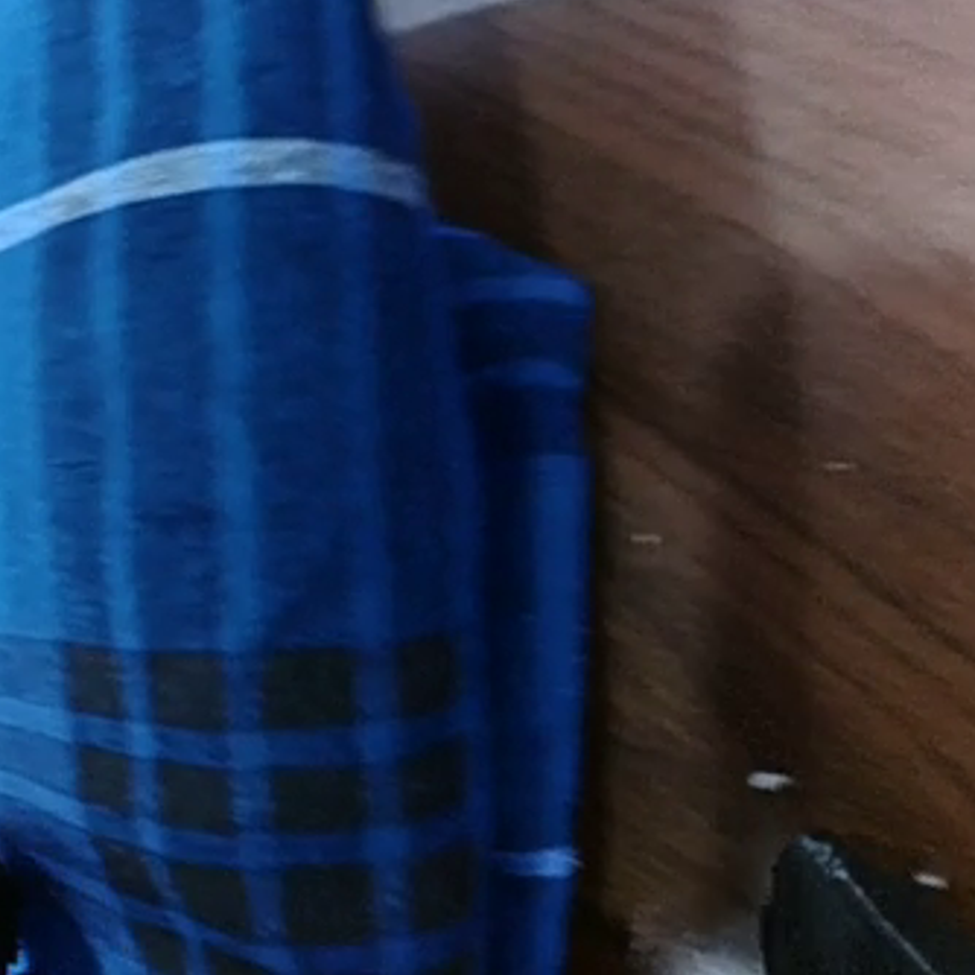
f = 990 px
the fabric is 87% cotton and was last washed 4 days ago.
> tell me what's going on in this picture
a piece of blue fabric with lighter stripes and dark squares fills the left side, lying on a brown wood-grain surface. a few small white specks are scattered on the wood, and something black pokes in at the bottom right. the shot is a bit blurry.
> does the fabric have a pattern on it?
yes, it has stripes and dark checks.
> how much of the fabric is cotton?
87%
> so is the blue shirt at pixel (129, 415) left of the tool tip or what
yes
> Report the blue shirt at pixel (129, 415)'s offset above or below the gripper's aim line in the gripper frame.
Measured in the wrist cam image, the blue shirt at pixel (129, 415)'s vertical distance from the end effector's aim line is 0.055 meters up.
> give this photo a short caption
blue checked fabric on brown wood
